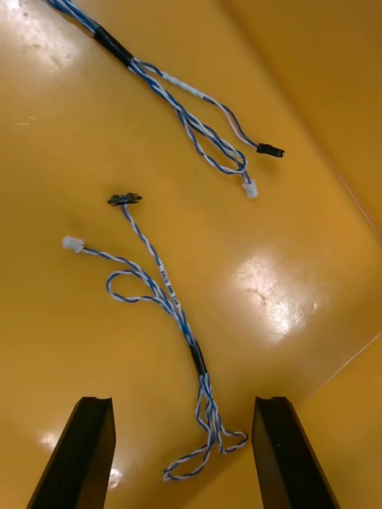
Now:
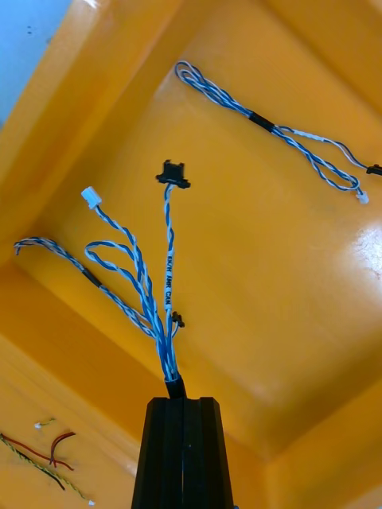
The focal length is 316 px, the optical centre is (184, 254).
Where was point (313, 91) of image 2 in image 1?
[192, 22]
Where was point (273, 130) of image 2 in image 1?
[131, 63]
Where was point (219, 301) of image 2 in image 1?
[33, 331]
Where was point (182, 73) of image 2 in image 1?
out of view
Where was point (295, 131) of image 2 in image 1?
[164, 75]
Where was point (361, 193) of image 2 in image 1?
[249, 182]
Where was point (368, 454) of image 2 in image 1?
out of view
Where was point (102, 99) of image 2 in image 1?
out of view
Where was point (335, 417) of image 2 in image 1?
[203, 503]
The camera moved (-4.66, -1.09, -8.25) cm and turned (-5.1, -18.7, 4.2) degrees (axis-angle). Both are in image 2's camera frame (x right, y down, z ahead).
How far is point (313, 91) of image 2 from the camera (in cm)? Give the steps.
Same point in image 1: (192, 22)
Lens distortion: too large to triangulate
Depth ≈ 20.6 cm
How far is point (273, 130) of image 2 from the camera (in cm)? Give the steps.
Same point in image 1: (131, 63)
Lens distortion: small
With the camera's turn undone = (131, 63) rotated by (5.1, 18.7, -4.2) degrees = (219, 25)
Shift in y = 25 − 130 = -105 px
Pixels from centre = 25 − 254 = -229 px
Depth = (focal length × move down − pixels from centre × move ahead) ÷ shift = (316 × (-1.09) − (-229) × (-8.25)) ÷ (-105) = (-344.44 − 1889.25) ÷ (-105) = -2233.69 ÷ (-105) = 21.3 cm
